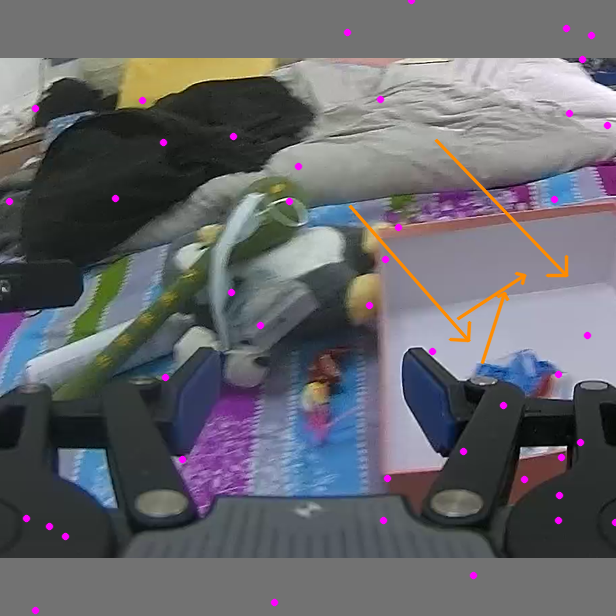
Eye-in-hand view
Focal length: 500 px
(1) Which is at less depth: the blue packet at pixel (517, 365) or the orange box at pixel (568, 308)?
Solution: The blue packet.
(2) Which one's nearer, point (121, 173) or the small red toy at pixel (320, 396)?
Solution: The small red toy at pixel (320, 396).
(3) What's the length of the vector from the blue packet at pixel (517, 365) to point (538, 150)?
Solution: 21.4 in.
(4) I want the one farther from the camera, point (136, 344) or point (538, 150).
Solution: Point (538, 150).
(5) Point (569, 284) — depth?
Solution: 23.7 in.
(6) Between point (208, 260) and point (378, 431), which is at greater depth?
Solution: Point (208, 260).
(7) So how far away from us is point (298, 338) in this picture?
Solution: 25.0 in.
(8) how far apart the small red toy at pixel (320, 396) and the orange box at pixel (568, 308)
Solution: 12.9 in.
